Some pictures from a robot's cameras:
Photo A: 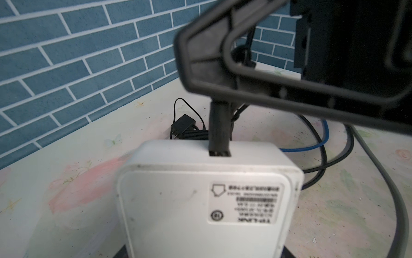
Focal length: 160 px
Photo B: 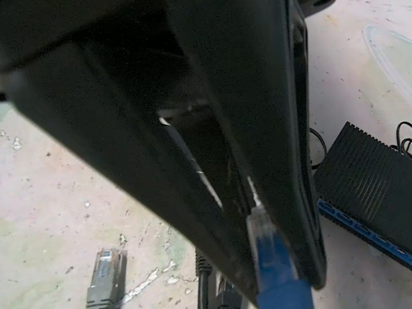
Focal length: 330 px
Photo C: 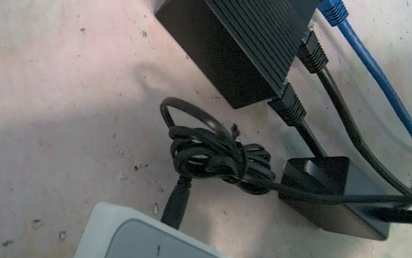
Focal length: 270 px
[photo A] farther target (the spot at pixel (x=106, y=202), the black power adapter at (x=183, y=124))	The black power adapter at (x=183, y=124).
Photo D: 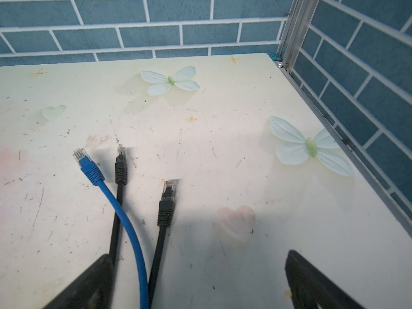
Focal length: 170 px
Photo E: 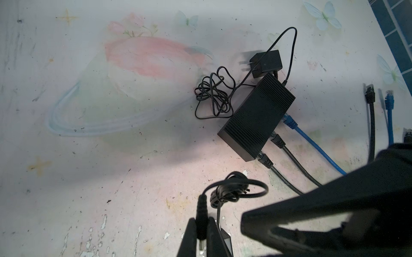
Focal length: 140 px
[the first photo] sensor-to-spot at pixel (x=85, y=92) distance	416 millimetres.
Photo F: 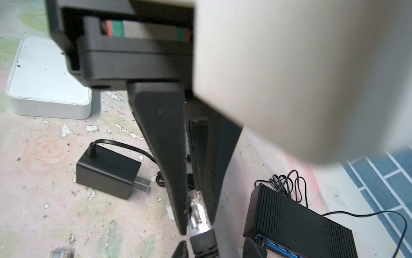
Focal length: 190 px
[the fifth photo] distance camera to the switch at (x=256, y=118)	236 millimetres.
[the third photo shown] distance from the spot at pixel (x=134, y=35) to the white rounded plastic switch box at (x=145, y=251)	91 millimetres.
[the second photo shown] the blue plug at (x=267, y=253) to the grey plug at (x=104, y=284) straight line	147 millimetres.
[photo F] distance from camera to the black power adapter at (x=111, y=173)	173 millimetres.
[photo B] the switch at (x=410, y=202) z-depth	208 millimetres.
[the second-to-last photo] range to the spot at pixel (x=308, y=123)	294 millimetres.
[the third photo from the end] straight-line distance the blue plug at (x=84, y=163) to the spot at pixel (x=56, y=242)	70 millimetres.
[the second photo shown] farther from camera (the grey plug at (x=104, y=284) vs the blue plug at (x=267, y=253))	The grey plug.
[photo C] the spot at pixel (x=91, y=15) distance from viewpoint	111 millimetres.
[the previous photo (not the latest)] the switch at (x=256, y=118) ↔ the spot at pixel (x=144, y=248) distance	241 millimetres.
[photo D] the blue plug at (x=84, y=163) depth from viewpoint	170 millimetres.
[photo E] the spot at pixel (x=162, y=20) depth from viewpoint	269 millimetres.
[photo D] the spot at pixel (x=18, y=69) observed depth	321 millimetres.
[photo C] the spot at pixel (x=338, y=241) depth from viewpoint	217 millimetres.
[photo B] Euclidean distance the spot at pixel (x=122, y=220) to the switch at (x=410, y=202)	199 millimetres.
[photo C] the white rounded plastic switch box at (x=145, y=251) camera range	85 millimetres.
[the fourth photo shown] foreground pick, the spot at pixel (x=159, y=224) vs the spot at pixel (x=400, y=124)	The spot at pixel (x=159, y=224).
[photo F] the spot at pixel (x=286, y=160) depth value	380 millimetres.
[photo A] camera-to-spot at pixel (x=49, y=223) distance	236 millimetres.
